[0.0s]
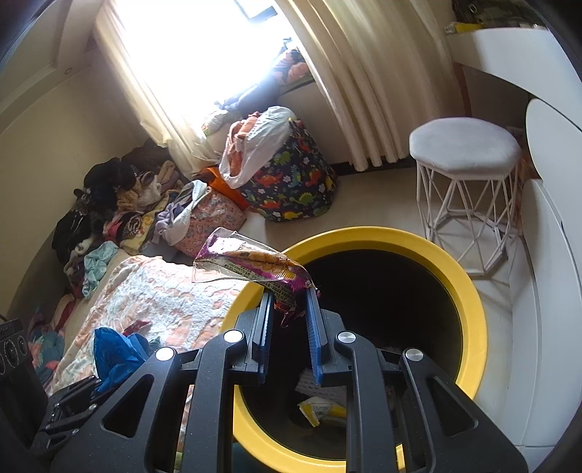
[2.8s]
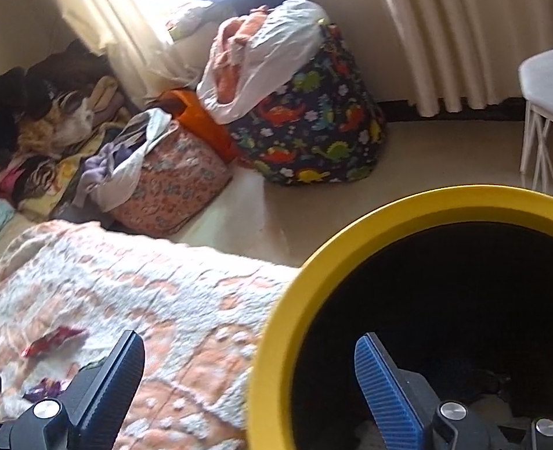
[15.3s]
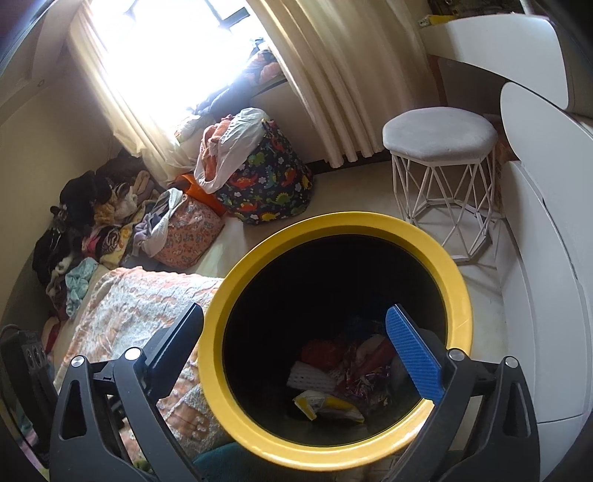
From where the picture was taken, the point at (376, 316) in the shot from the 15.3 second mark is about 13.5 inches away.
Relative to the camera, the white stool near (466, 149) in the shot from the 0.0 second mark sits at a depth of 15.0 inches.
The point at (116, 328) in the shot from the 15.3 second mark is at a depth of 14.6 inches.
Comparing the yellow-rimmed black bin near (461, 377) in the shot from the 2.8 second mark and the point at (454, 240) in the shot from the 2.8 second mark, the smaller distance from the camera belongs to the point at (454, 240) in the shot from the 2.8 second mark.
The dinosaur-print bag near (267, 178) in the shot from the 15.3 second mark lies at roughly 41.8 inches from the camera.
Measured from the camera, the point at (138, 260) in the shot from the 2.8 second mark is 16.4 inches away.
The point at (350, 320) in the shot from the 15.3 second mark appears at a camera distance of 14.2 inches.
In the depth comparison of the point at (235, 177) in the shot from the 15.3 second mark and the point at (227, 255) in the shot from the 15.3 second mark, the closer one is the point at (235, 177) in the shot from the 15.3 second mark.
